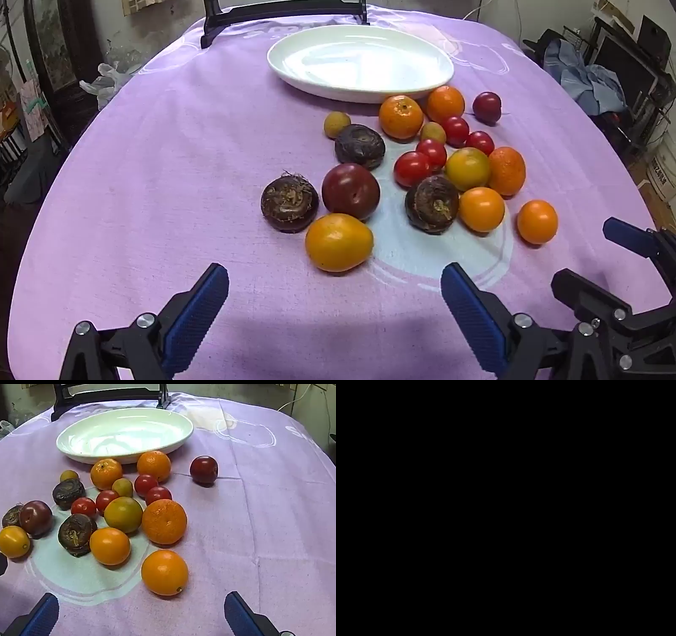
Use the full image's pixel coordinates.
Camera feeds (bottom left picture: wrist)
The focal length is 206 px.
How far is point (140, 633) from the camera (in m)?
0.15
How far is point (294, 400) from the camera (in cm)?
71.1
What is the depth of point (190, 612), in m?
0.16
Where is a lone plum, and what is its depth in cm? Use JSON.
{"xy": [204, 470], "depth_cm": 25.0}
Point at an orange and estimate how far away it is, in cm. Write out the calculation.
Location: (164, 572)
Edge pixels: (143, 562), (186, 583)
Size in the image = √((186 - 143)² + (583 - 562)²) = 48 px
Physical size ≈ 3.9 cm
Distance from the camera = focal length · physical size / size in the image = 206 · 3.9 / 48 = 16.7 cm
